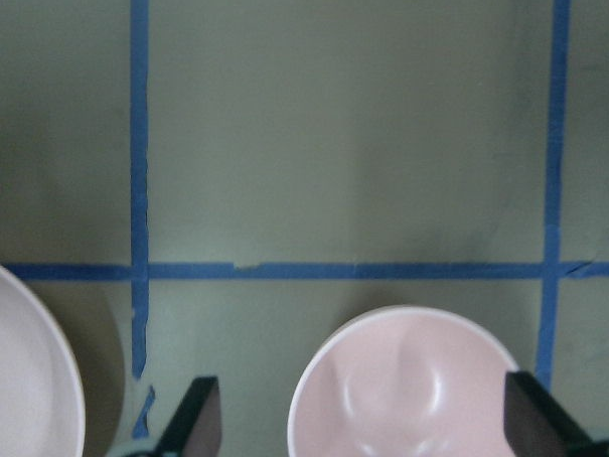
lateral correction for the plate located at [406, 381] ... Right
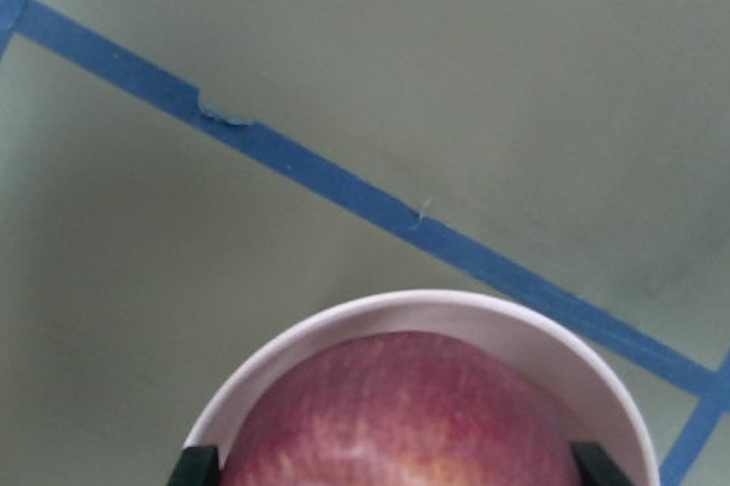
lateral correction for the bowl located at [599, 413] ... Right
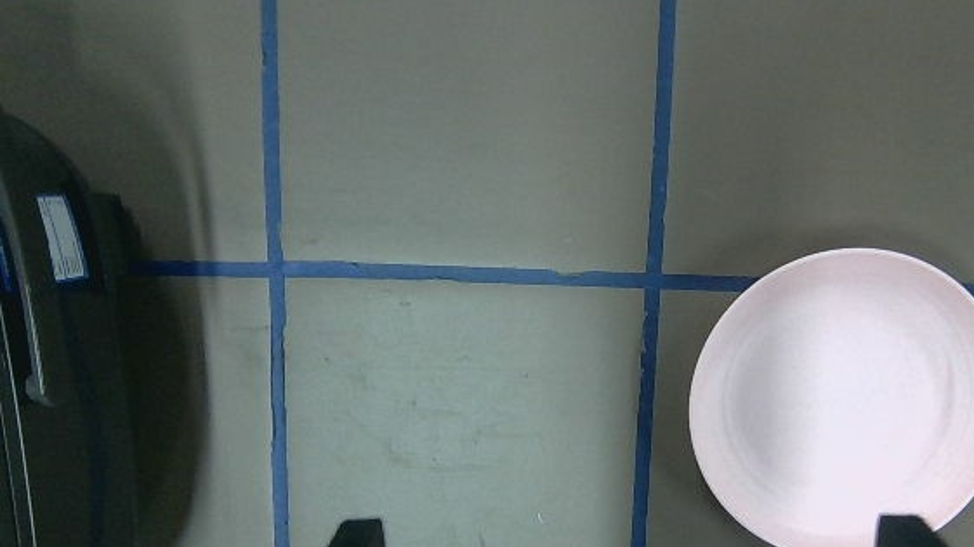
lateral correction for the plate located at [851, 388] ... Right
